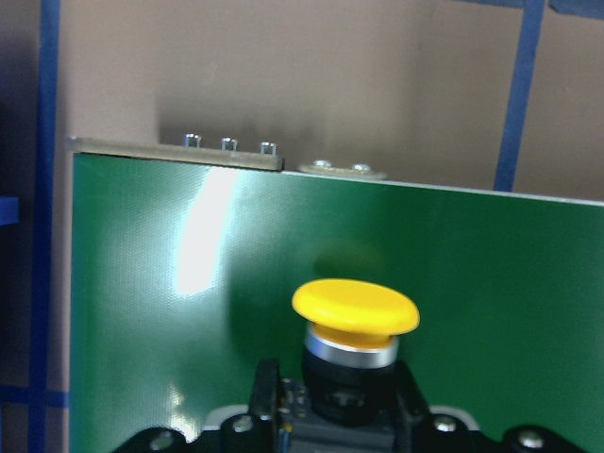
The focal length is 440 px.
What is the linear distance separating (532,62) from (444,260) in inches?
4.98

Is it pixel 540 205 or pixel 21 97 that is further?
pixel 21 97

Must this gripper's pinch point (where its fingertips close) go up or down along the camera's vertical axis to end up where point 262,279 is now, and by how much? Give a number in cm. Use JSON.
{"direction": "up", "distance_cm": 3.8}

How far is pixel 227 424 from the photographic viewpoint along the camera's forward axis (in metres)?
0.11

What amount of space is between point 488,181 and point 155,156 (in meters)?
0.17

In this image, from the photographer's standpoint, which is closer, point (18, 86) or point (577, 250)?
point (577, 250)

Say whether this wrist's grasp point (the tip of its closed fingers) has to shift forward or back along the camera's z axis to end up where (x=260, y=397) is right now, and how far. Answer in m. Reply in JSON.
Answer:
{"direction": "back", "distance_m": 0.031}

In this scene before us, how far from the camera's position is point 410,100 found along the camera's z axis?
0.732ft

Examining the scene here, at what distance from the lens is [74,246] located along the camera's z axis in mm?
166

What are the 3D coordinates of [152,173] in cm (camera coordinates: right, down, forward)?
(-5.6, -2.0, 16.0)

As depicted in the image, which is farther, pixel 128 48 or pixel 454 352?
pixel 128 48

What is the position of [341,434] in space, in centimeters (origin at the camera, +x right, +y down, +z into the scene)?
(1.1, 6.2, 13.2)

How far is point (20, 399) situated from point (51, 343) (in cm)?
4.0

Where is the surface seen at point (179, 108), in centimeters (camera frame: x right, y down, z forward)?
(-6.4, -6.2, 22.4)

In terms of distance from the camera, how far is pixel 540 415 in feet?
0.57

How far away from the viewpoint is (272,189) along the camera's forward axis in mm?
161

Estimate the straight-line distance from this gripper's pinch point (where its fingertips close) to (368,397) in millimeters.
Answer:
27

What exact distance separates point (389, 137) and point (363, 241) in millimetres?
83

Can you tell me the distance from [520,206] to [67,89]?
219 mm

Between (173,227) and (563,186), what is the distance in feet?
0.65

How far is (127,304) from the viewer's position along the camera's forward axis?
169mm

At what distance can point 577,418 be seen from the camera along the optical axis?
17.5cm

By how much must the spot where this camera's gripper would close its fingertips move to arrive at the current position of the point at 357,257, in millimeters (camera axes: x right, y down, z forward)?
(8, -47, 5)

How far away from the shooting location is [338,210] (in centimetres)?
16.3

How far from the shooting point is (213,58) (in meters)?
0.22
